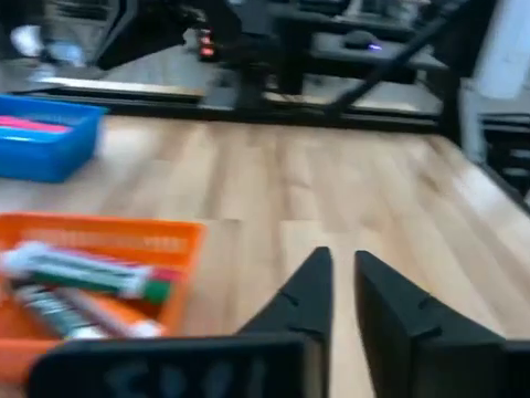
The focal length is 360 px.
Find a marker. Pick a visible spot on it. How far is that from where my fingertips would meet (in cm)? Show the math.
Where the fingertips would meet: pixel (347, 264), depth ≈ 11.0 cm
Marker: pixel (38, 263), depth ≈ 24.3 cm
Ahead = object depth - fingertip depth = 24.3 - 11.0 = 13.3 cm
Right of the fingertips ≈ -20.0 cm
Down from the fingertips ≈ 2.3 cm
Straight-line distance = sqrt(ahead^2 + right^2 + down^2) = sqrt(13.3^2 + (-20.0)^2 + 2.3^2) = 24.1 cm
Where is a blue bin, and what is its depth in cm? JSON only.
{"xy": [8, 153], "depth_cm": 37.8}
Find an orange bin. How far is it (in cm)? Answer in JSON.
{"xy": [168, 241], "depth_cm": 27.4}
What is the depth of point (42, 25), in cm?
259.4
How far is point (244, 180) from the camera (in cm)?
44.8
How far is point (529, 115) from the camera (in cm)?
75.7
